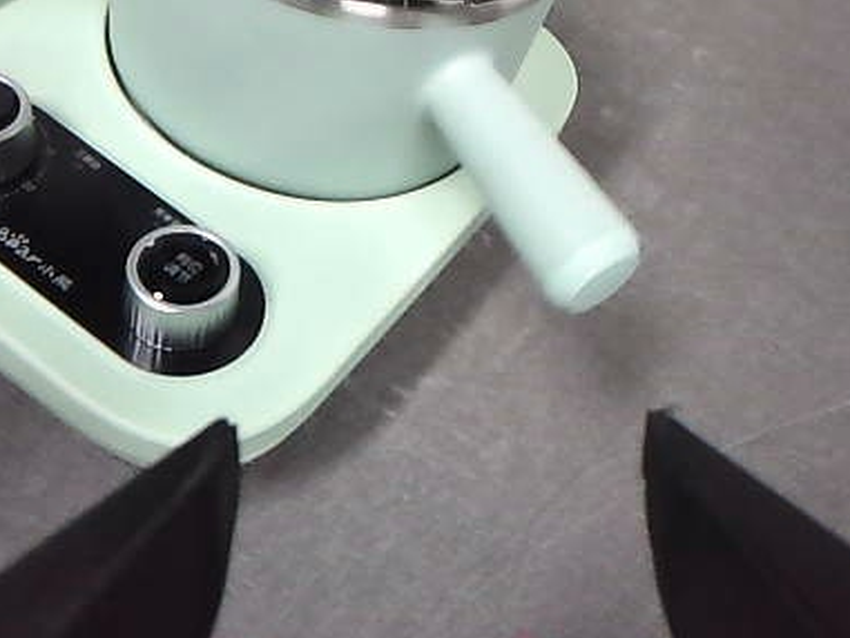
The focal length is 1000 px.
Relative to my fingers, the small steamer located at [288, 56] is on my left.
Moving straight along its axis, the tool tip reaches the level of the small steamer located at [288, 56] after 19.0 centimetres.
